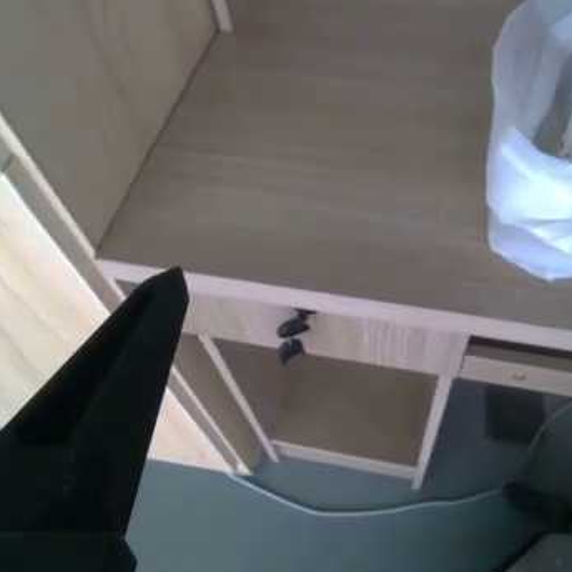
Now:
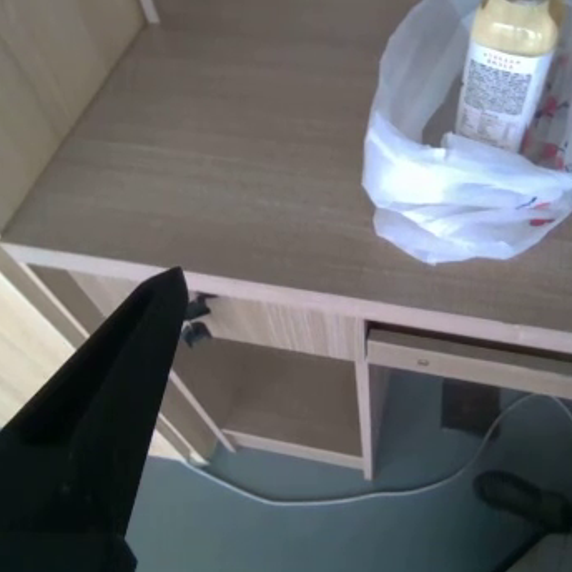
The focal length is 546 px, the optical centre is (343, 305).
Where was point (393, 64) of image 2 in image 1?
[502, 74]
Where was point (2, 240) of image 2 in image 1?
[96, 256]
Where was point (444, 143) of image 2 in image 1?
out of view
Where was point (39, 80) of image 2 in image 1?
[131, 91]
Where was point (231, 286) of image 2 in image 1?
[334, 303]
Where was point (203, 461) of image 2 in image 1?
[248, 472]
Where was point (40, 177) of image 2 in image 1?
[129, 190]
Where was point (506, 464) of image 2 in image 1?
[555, 472]
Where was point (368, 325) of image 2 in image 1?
[471, 340]
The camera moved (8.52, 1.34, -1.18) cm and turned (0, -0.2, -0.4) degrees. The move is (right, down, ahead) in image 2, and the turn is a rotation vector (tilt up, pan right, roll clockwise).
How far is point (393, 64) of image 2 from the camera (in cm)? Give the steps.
In image 1: (502, 74)
Lens distortion: small
With the camera's turn undone = (502, 74) rotated by (0, 0.2, 0.4) degrees = (506, 75)
Parallax in x = 506 − 393 = 113 px
Pixels from centre = 506 − 343 = 163 px
Depth = (focal length × move right − pixels from centre × move ahead) ÷ parallax = (546 × 8.52 − 163 × (-1.18)) ÷ 113 = (4651.92 − (-192.34)) ÷ 113 = 4844.26 ÷ 113 = 42.9 cm
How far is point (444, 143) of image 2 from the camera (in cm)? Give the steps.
In image 1: out of view, so can't triangulate
Estimated depth ≈ 34.2 cm
